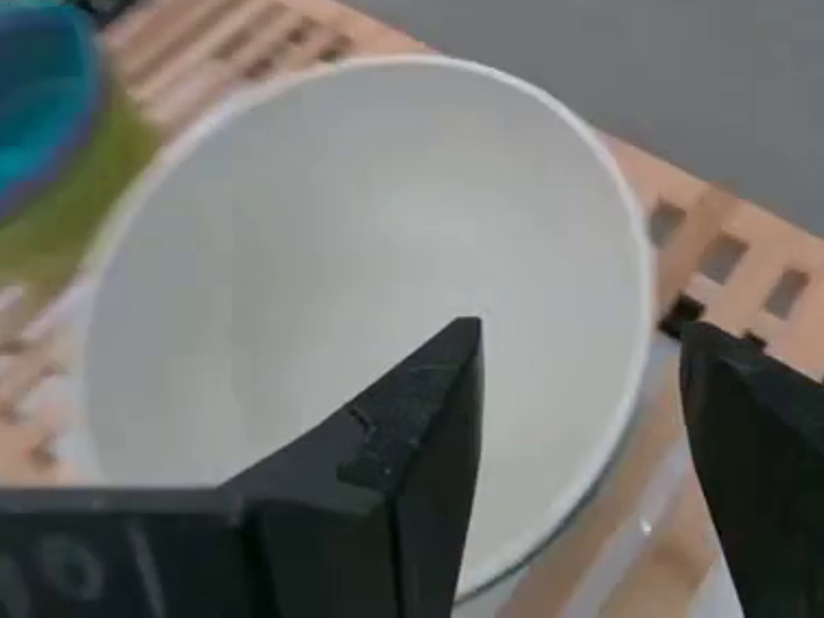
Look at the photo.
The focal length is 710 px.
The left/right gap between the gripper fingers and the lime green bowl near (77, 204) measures 0.186 m to the left.
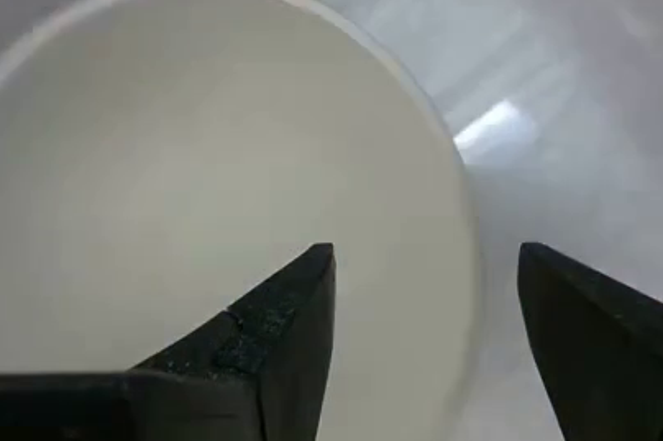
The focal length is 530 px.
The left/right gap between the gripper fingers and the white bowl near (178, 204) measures 0.075 m to the left.
